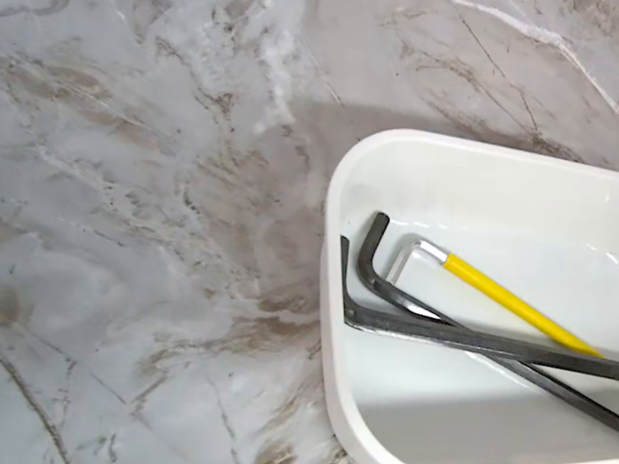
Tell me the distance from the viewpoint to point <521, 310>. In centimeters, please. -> Estimated at 33.0 cm.
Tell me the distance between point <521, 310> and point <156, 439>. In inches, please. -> I'd say 7.7 in.
